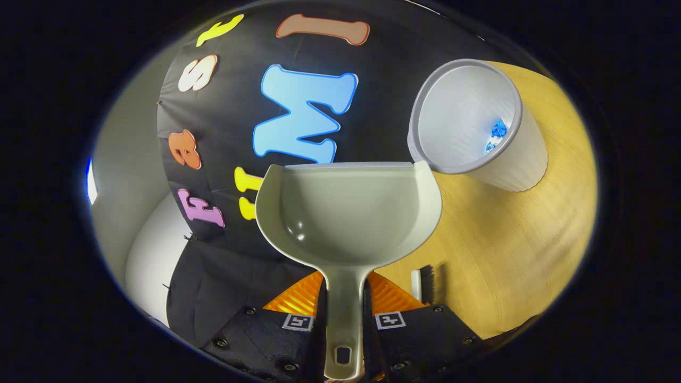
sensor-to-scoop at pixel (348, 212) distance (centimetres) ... 17.1
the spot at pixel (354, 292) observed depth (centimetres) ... 10.9
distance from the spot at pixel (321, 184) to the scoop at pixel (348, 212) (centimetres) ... 4.5
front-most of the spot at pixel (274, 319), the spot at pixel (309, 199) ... spot at pixel (274, 319)
